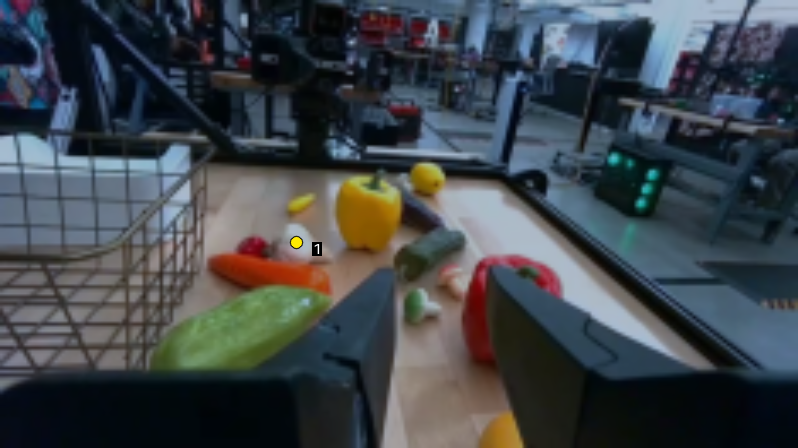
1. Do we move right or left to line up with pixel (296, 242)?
left
